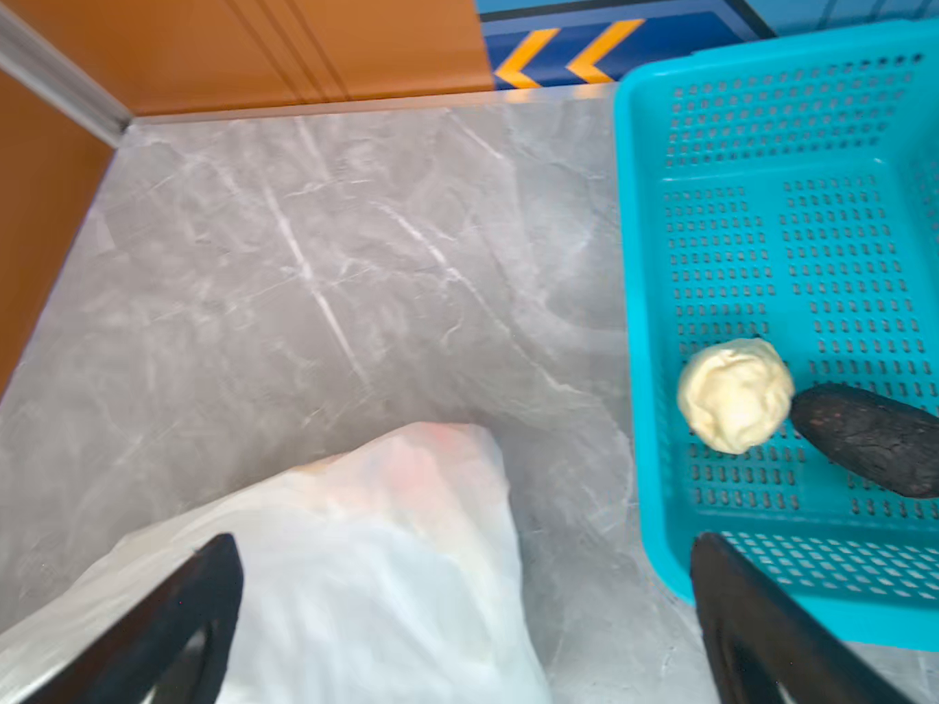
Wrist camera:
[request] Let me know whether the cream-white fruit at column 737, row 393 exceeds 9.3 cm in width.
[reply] no
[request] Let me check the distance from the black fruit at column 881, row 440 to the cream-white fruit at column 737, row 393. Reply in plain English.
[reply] The black fruit at column 881, row 440 and the cream-white fruit at column 737, row 393 are 8.7 cm apart.
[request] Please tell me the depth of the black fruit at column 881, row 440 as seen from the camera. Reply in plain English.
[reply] From where the picture was taken, the black fruit at column 881, row 440 is about 28.9 cm away.
